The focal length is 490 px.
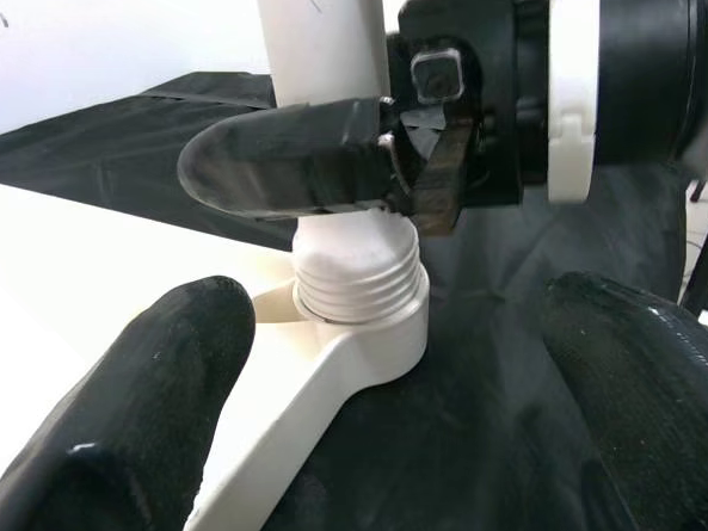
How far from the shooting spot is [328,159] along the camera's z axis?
117 mm

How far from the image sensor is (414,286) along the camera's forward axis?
19.2 centimetres

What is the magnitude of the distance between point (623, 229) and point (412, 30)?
219mm

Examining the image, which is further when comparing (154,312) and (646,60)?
(646,60)

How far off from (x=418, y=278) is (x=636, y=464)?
0.424ft

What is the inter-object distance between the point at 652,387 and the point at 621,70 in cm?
7.3

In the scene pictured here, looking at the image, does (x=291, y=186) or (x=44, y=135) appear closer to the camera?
(x=291, y=186)

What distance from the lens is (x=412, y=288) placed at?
190 mm

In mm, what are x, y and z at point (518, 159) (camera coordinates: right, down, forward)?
(41, -27, 121)

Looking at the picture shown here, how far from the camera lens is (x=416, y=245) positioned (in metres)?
0.186

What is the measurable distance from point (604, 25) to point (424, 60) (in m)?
0.040

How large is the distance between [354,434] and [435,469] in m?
0.034

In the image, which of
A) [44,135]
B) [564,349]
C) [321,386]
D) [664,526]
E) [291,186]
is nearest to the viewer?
[664,526]

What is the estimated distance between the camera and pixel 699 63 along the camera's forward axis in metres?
0.103

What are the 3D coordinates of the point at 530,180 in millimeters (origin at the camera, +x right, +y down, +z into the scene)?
(46, -22, 126)

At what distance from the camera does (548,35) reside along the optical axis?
4.21 inches

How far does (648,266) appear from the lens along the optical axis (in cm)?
25.6

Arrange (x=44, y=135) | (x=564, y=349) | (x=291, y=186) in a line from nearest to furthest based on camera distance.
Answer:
1. (x=564, y=349)
2. (x=291, y=186)
3. (x=44, y=135)

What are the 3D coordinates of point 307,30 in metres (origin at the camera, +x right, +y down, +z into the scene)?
(-0.012, -0.062, 0.128)

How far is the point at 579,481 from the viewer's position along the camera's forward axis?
163mm

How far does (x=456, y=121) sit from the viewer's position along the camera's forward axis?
0.127 meters

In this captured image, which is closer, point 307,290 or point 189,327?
point 189,327

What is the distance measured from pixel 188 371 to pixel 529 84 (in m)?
0.095
